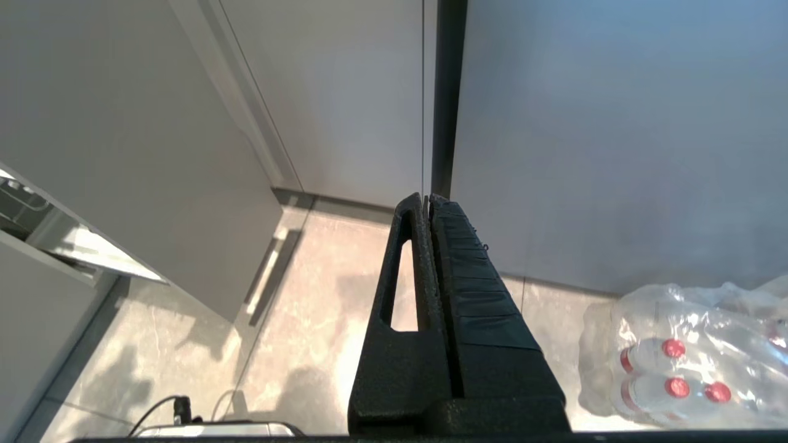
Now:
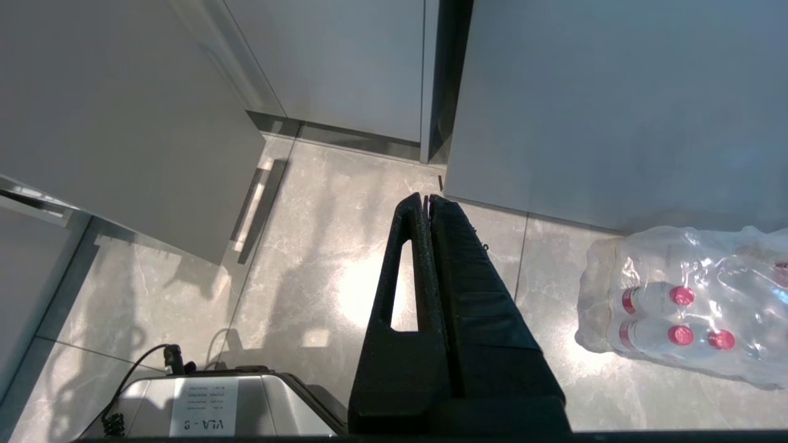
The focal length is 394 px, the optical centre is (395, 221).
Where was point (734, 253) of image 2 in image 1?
[717, 306]
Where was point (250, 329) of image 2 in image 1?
[256, 391]
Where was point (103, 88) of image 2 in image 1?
[159, 156]
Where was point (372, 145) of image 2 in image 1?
[379, 217]
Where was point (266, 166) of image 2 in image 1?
[281, 235]
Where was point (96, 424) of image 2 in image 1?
out of view
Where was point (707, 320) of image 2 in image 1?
[700, 372]
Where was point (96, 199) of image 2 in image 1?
[139, 249]
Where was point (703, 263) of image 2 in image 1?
[689, 317]
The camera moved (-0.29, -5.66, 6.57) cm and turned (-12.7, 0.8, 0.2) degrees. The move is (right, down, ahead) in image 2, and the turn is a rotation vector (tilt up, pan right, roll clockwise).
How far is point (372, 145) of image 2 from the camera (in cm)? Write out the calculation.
Same point in image 1: (379, 217)
Lens distortion: small
Without the rotation = (379, 217) rotated by (12.7, -0.8, -0.2) degrees = (373, 128)
Parallax in y = 128 - 145 = -17 px
Pixels from centre = 128 - 221 = -93 px
Depth = (focal length * move down - pixels from centre * move ahead) / parallax = (394 * (-5.66) - (-93) * 6.57) / (-17) = (-2230.04 - (-611.01)) / (-17) = -1619.03 / (-17) = 95.2 cm
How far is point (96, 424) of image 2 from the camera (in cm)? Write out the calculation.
Same point in image 1: out of view, so can't triangulate
Depth ~ 58.3 cm
